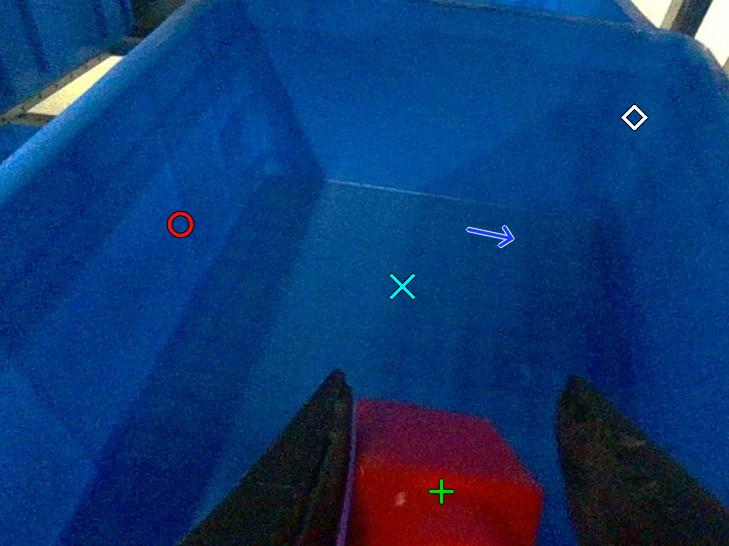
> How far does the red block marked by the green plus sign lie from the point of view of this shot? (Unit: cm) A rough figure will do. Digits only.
8
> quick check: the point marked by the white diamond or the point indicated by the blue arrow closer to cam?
point marked by the white diamond
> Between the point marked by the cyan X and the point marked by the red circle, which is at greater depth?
point marked by the cyan X
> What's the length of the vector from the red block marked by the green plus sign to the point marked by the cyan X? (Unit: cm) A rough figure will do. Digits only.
32
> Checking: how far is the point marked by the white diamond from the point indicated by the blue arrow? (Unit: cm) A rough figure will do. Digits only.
12
